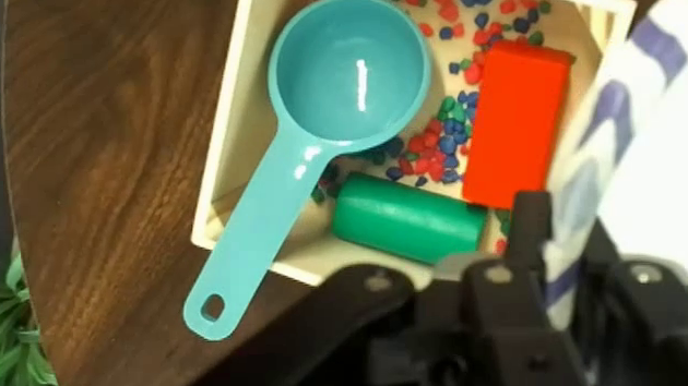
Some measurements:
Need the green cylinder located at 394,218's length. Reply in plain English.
Physically, the green cylinder located at 394,218 is about 6.1 centimetres in length.
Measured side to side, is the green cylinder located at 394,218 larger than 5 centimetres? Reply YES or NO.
NO.
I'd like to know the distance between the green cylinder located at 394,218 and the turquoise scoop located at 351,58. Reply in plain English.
As the crow flies, the green cylinder located at 394,218 to the turquoise scoop located at 351,58 is 6.7 centimetres.
